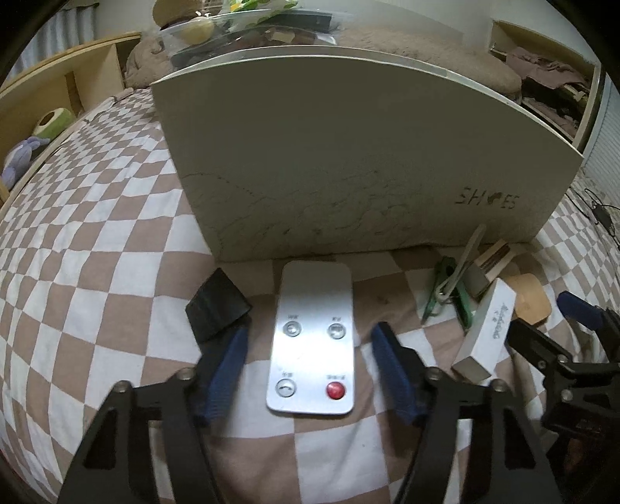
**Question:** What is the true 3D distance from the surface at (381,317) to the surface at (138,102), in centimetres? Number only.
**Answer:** 77.9

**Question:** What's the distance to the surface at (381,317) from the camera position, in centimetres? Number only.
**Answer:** 12.1

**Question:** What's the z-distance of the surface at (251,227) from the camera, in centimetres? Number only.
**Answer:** 12.6

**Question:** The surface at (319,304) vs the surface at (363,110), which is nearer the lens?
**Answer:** surface at (363,110)

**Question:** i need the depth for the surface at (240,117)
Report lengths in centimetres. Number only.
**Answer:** 7.5

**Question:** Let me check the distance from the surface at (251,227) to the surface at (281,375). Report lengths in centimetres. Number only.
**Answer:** 7.7

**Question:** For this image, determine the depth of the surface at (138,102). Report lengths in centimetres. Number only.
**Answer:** 42.5

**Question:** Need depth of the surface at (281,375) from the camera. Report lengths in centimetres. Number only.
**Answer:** 9.6

